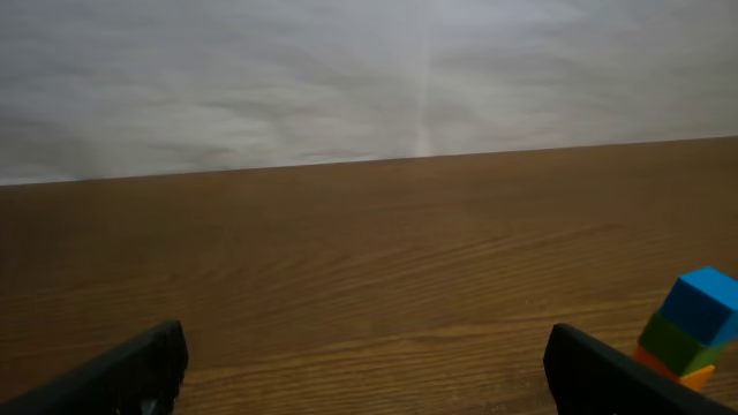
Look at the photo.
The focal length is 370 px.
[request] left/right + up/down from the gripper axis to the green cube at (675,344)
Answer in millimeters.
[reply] Right: 179 millimeters and down: 91 millimeters
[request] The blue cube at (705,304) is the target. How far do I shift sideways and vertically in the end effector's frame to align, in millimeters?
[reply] Right: 184 millimeters and down: 61 millimeters
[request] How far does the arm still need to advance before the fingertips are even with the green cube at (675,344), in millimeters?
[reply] Approx. 91 millimeters
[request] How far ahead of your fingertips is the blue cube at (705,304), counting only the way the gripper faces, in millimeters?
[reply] Approx. 91 millimeters
